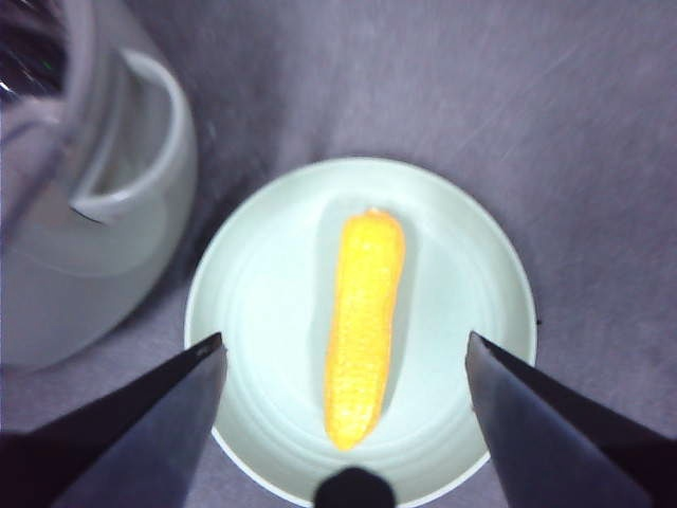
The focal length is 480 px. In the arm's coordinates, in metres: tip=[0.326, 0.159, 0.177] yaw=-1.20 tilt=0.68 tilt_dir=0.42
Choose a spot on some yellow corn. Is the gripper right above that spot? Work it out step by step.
Yellow corn: pixel (372, 238)
Spot straight below the gripper: (353, 372)
Offset right in the image ≈ 0.011 m
Offset up in the image ≈ 0.073 m
Image right, in the arm's axes = (cos(yaw), sin(yaw)) = (cos(-1.20), sin(-1.20)) = (0.362, -0.932)
Image up, in the arm's axes = (-sin(yaw), cos(yaw)) = (0.932, 0.362)
Move = offset right * image right + offset up * image up = 0.011 * (0.362, -0.932) + 0.073 * (0.932, 0.362) = (0.072, 0.016) m
New position = tip + move = (0.326, 0.159) + (0.072, 0.016) = (0.398, 0.175) m
Distance to move = sqrt(0.072^2 + 0.016^2) = 0.074 m
Lined up (within 0.02 m)? 0.074 >= 0.02, so no
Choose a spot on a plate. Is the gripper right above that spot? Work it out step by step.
Plate: pixel (261, 290)
Spot straight below the gripper: (353, 372)
Offset right in the image ≈ -0.058 m
Offset up in the image ≈ 0.052 m
Image right, in the arm's axes = (cos(yaw), sin(yaw)) = (cos(-1.20), sin(-1.20)) = (0.362, -0.932)
Image up, in the arm's axes = (-sin(yaw), cos(yaw)) = (0.932, 0.362)
Move = offset right * image right + offset up * image up = -0.058 * (0.362, -0.932) + 0.052 * (0.932, 0.362) = (0.027, 0.073) m
New position = tip + move = (0.326, 0.159) + (0.027, 0.073) = (0.353, 0.232) m
Distance to move = sqrt(0.027^2 + 0.073^2) = 0.078 m
Lined up (within 0.02 m)? 0.078 >= 0.02, so no
